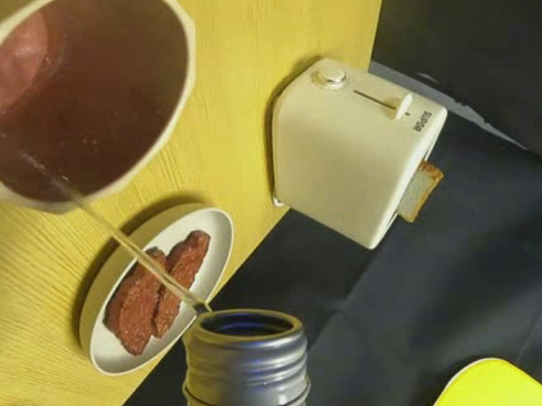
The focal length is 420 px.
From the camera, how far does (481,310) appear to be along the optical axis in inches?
27.16

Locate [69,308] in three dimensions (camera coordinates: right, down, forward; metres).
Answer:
(-0.163, 0.090, 0.302)

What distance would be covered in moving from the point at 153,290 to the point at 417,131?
0.31m

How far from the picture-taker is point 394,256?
2.397 feet

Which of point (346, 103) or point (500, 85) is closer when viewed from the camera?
point (346, 103)

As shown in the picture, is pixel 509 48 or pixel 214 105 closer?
pixel 214 105

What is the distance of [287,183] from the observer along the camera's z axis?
0.52 metres

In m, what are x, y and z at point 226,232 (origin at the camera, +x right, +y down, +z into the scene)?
(-0.048, 0.036, 0.453)

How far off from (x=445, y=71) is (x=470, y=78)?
0.205 feet

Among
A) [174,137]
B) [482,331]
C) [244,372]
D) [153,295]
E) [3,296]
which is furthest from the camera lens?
[482,331]

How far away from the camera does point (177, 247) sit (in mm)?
401

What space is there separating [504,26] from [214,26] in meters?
0.70

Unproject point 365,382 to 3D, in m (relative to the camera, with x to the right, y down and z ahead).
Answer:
(0.158, 0.324, 0.606)

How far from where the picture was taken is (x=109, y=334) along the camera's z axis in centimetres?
35.5

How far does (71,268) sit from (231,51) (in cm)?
22.8

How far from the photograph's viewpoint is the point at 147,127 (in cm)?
13.8

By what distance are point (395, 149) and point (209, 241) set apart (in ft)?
0.71

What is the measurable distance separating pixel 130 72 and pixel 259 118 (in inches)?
11.85

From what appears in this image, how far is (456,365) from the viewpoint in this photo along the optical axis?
2.071 feet

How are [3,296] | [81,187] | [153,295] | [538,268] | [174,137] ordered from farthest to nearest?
[538,268], [153,295], [174,137], [3,296], [81,187]

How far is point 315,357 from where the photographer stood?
2.045 ft

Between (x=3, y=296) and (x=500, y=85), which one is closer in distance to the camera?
(x=3, y=296)

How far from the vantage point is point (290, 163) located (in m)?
0.48
